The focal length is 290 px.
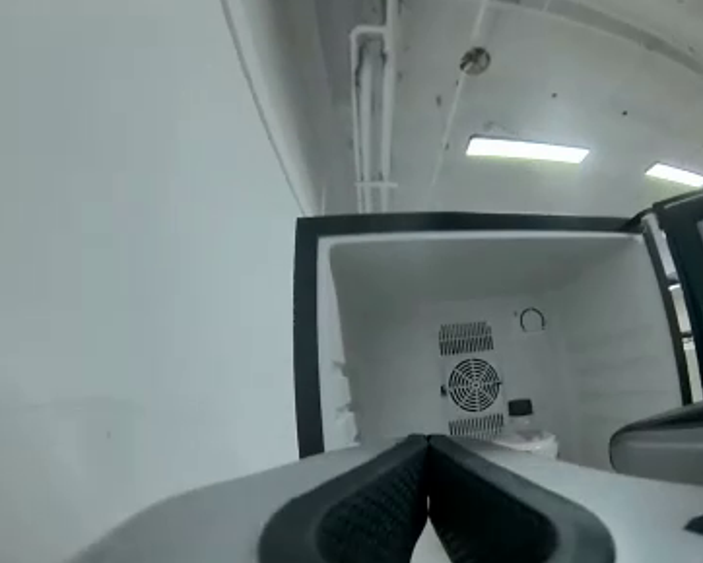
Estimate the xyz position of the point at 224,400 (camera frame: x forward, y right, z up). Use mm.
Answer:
(816, -379, -338)

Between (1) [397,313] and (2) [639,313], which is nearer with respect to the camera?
(2) [639,313]

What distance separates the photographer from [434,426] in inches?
15.54

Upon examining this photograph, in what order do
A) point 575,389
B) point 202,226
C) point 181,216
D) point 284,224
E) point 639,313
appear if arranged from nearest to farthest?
point 639,313 → point 575,389 → point 181,216 → point 202,226 → point 284,224

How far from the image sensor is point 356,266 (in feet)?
1.00

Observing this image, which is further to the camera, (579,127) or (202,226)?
(579,127)

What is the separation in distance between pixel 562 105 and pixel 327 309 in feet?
11.85

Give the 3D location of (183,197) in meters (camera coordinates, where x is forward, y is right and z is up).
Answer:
(0.699, -0.419, 0.206)

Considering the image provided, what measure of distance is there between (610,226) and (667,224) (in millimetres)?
66

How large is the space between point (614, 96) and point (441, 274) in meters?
3.71

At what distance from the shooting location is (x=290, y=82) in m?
1.73

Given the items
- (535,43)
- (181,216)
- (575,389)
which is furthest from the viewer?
(535,43)

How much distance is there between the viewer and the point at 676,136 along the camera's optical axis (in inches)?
84.69

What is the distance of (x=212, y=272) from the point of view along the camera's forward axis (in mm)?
843

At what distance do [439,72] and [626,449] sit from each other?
304.3 cm

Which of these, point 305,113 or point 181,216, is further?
point 305,113

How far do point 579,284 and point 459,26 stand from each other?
2608 mm

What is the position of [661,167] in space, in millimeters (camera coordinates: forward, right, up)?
(2032, 3382, 1386)

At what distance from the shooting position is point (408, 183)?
3859 mm

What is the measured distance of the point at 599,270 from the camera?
0.993 feet

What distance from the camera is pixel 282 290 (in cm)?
153.0

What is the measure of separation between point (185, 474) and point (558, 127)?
407.6 cm

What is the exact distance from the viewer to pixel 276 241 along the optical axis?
1467 mm
